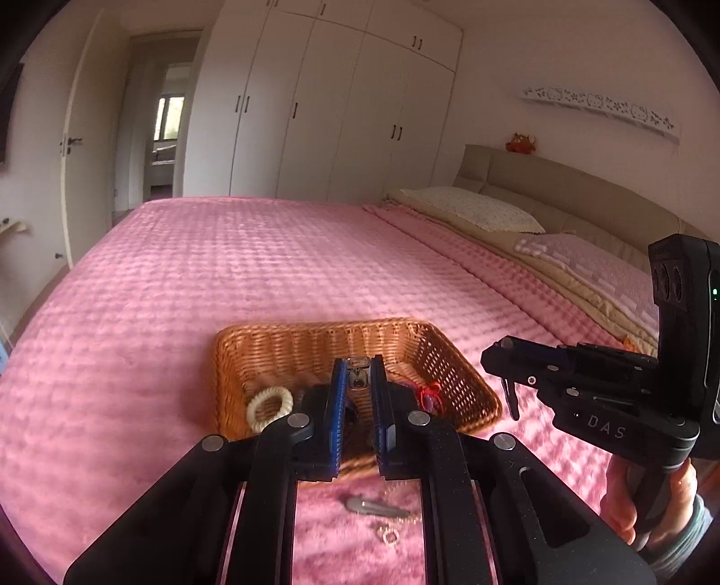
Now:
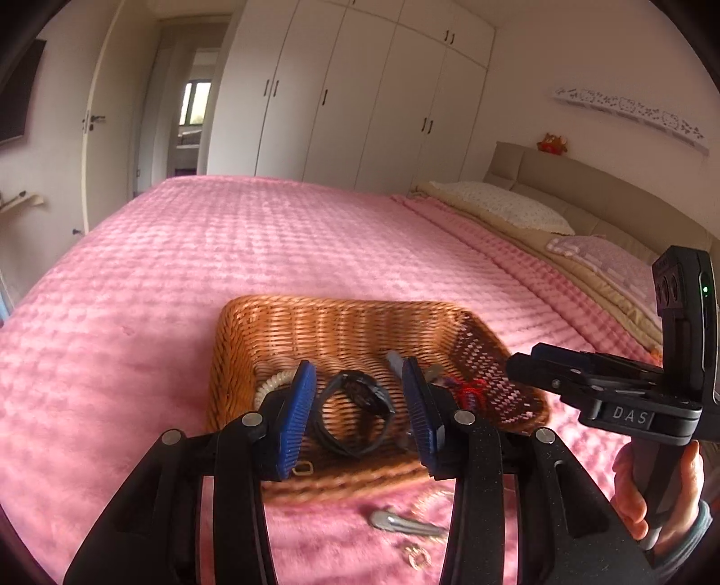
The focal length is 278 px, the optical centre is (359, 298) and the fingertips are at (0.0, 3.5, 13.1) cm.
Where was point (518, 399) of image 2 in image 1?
[473, 400]
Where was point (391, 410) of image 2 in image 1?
[357, 415]
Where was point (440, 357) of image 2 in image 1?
[404, 366]
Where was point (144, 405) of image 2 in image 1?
[153, 425]
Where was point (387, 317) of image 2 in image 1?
[354, 335]
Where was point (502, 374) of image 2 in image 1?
[458, 378]
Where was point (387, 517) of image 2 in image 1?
[360, 503]
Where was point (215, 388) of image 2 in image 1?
[215, 405]
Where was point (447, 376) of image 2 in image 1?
[408, 382]
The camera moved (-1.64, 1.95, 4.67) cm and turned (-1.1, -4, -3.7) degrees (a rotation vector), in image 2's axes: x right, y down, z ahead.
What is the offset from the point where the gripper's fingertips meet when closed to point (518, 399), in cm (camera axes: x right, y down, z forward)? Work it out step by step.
Same point in image 1: (473, 400)
Lens distortion: too large to triangulate
Estimated depth ~ 23.8 cm
Right of the camera ~ 16.3 cm
Down from the camera ~ 10.4 cm
From the fingertips = (right, down, depth) - fingertips = (16.3, 10.4, 23.8) - (0.0, 3.5, 13.1) = (16.3, 6.9, 10.7) cm
Between the fingers? no
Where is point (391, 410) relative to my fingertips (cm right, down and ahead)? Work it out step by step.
Same point in image 1: (357, 415)
Lens distortion: too large to triangulate
Estimated depth ~ 19.6 cm
Right of the camera ~ 2.4 cm
Down from the camera ~ 8.4 cm
From the fingertips = (right, down, depth) - fingertips = (2.4, 8.4, 19.6) - (0.0, 3.5, 13.1) = (2.4, 4.9, 6.5) cm
Between the fingers? no
